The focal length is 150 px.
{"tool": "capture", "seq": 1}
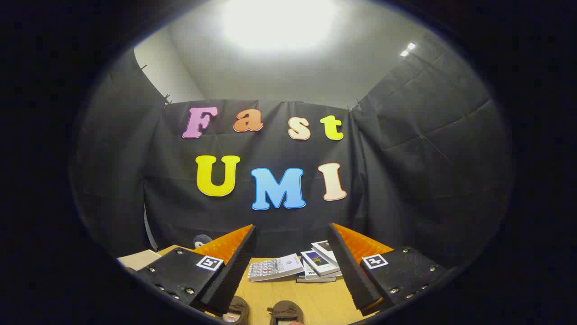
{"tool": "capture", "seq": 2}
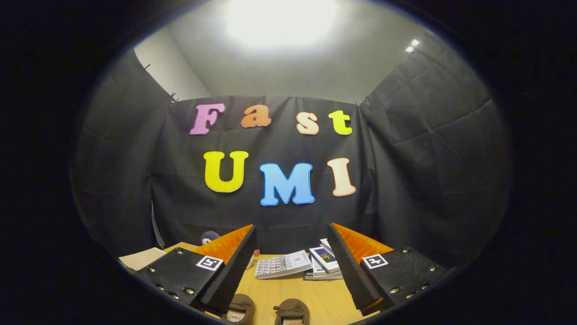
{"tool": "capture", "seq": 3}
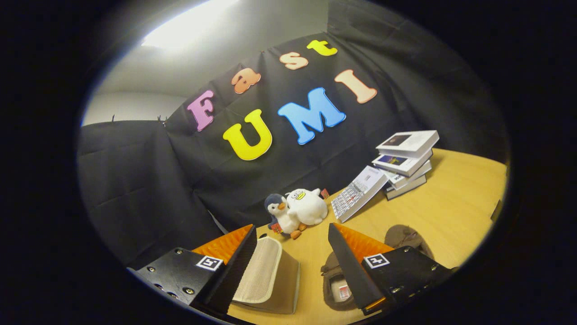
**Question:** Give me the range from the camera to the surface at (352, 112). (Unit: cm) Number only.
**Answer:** 81.3

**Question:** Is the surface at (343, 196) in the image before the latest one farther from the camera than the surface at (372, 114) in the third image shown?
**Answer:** Yes

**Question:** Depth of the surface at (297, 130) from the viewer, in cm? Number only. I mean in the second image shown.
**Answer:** 107.7

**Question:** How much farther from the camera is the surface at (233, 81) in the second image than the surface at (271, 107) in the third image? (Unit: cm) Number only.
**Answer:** 120.4

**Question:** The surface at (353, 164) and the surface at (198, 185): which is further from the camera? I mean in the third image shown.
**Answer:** surface at (198, 185)

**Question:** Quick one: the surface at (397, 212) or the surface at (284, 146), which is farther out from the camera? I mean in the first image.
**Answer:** surface at (284, 146)

